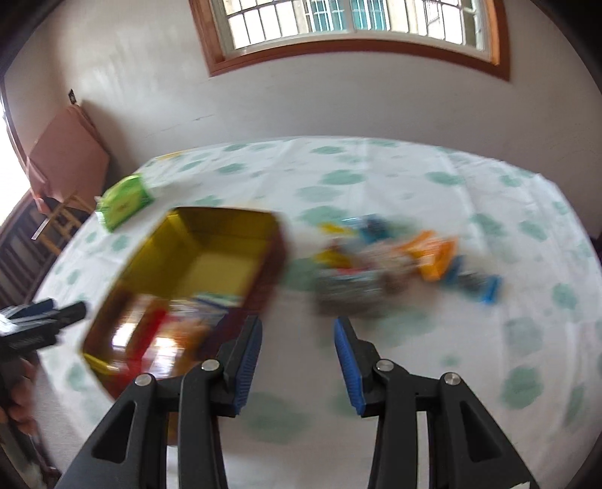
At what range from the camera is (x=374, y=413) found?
6.2 centimetres

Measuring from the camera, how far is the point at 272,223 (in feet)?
0.80

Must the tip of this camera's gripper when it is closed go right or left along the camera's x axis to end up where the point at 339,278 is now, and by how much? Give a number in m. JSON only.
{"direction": "right", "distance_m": 0.036}

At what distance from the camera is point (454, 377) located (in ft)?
0.20

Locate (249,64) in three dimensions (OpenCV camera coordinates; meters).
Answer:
(-0.237, -0.988, 0.841)

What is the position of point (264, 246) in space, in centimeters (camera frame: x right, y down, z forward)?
(-3.8, -1.6, 27.1)

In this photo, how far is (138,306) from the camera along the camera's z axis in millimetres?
203

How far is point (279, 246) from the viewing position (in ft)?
0.71

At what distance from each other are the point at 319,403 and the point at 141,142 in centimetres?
206.1

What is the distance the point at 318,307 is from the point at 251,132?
1243mm

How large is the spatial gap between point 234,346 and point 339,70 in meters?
1.15

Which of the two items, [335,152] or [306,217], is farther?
[335,152]

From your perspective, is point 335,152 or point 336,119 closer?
point 335,152

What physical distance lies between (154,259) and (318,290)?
21.9 cm

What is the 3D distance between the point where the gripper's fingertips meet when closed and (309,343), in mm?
72

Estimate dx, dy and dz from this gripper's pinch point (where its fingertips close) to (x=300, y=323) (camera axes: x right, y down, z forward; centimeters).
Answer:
(0.2, 2.1, 7.5)

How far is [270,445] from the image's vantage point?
0.14 metres

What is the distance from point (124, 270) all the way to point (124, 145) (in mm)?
2056

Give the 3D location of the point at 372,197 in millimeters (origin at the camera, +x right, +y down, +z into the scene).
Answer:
(106, -87, 303)

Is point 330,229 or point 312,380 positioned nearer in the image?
point 312,380

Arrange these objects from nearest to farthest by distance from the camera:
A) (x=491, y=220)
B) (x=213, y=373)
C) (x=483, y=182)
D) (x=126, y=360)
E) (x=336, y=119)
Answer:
(x=213, y=373)
(x=126, y=360)
(x=491, y=220)
(x=483, y=182)
(x=336, y=119)

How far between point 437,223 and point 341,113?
95.6 cm

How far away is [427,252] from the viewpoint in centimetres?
19.7

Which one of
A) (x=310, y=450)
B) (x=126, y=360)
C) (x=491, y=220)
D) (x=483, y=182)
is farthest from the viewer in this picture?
(x=483, y=182)

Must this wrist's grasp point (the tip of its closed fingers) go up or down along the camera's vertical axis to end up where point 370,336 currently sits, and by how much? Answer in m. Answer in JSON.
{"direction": "down", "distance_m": 0.029}

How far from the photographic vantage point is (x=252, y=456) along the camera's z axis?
13.1 cm

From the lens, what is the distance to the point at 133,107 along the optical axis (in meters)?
1.14
